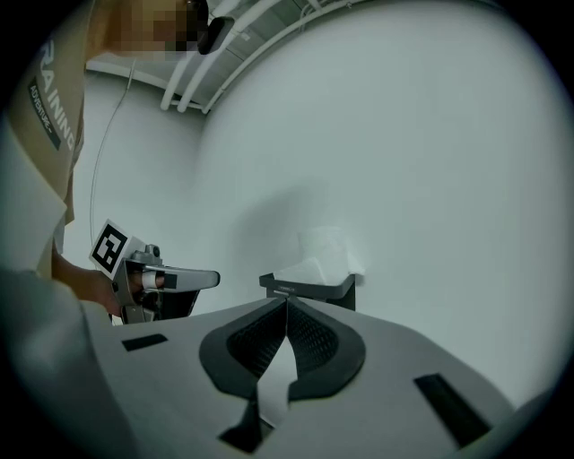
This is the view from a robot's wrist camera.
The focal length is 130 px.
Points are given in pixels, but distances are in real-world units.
Q: Measure how far point [348, 322] and point [343, 222] are from each other.
A: 242 millimetres.
Q: Which lies at the greater depth: point [332, 168] or point [348, 322]?
A: Point [332, 168].
Q: What depth does the camera see point [369, 150] at?
A: 245 millimetres.
Q: How far is it from point [276, 260] over to point [369, 150]?
A: 367 millimetres.
Q: Can you tell how far point [323, 142] is from the camera?
A: 314 millimetres.
Q: What's the distance to point [269, 242] from the camera position?
A: 409 millimetres.
Q: Give the depth of point [343, 222] relative to the camera.
A: 280 millimetres.
Q: Check whether the distance from the camera to point [276, 260] is below 770 millimetres. Yes or no?
A: Yes.
